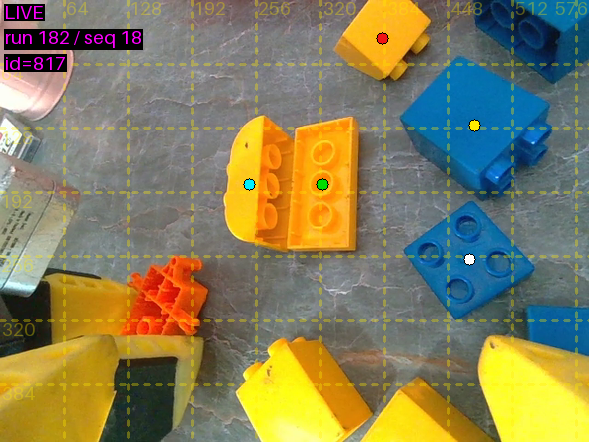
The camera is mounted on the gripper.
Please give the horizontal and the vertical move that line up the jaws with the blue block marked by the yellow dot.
right by 6.2 centimetres, up by 4.7 centimetres

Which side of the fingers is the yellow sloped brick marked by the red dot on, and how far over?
right by 3.9 centimetres

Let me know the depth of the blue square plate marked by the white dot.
12.7 centimetres

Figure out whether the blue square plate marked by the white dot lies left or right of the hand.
right

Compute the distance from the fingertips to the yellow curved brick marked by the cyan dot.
9.6 centimetres

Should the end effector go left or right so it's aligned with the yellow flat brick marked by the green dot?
right

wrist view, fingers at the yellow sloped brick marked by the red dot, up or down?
up

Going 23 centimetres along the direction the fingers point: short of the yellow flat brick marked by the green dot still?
no

